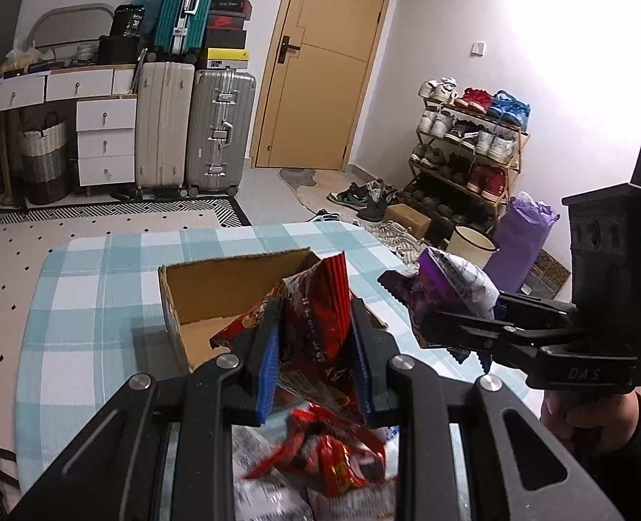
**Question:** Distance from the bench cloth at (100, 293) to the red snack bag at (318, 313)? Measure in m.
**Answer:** Approx. 0.54m.

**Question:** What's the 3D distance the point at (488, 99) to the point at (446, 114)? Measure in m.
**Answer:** Approx. 0.39m.

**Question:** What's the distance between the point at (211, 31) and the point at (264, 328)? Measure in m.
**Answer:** Approx. 2.33m.

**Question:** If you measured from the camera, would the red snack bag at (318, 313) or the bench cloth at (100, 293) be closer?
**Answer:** The red snack bag.

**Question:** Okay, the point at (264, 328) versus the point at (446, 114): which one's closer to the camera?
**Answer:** The point at (264, 328).

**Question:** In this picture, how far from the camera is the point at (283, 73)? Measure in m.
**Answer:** Approx. 2.45m.

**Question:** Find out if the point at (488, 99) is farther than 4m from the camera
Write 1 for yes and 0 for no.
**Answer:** 0

